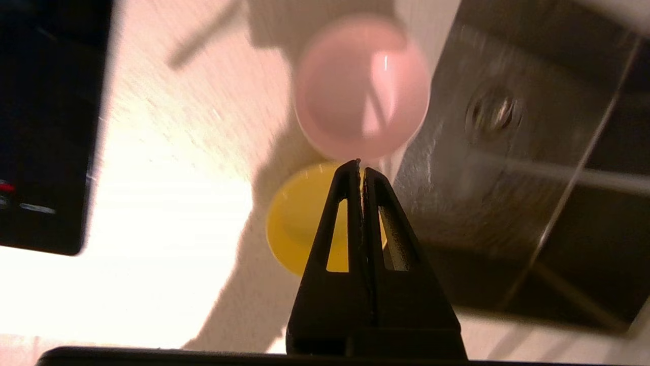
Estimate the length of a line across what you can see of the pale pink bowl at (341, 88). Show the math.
Real span ≈ 14.0 cm
Edges: (294, 88), (429, 88)
Span in pixels = 429 - 294 = 135 px
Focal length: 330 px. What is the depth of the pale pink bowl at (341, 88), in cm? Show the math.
Depth = focal length × real span / span in pixels = 330 × 14.0 / 135 = 34.2 cm
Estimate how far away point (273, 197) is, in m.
0.35
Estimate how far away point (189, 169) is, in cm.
32.4
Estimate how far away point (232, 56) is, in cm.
30.1
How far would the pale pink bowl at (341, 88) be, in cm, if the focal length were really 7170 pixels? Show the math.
Depth = focal length × real span / span in pixels = 7170 × 14.0 / 135 = 743.6 cm
